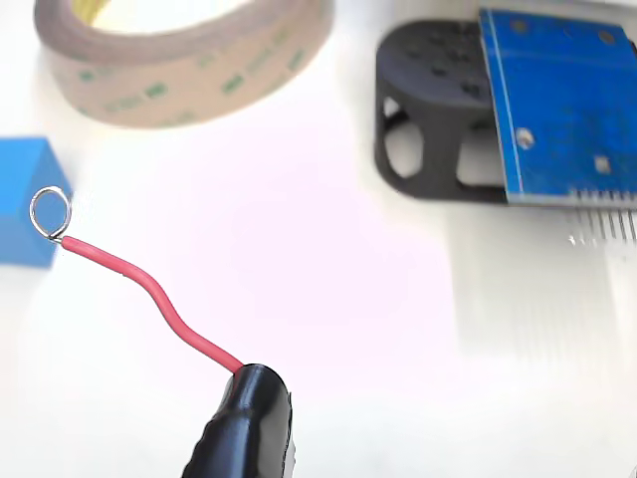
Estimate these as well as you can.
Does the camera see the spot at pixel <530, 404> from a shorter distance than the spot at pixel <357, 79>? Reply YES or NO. YES
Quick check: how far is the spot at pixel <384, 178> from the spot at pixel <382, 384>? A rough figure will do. Approx. 0.12m
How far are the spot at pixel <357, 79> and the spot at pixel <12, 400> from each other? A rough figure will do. Approx. 0.28m
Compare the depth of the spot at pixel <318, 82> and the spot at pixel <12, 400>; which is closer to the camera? The spot at pixel <12, 400>
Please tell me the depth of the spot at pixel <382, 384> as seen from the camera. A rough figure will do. Approx. 0.31m
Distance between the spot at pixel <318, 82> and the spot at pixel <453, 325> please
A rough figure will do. Approx. 0.18m
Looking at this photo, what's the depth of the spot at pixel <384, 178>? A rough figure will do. Approx. 0.37m
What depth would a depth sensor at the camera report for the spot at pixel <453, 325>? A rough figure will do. Approx. 0.32m
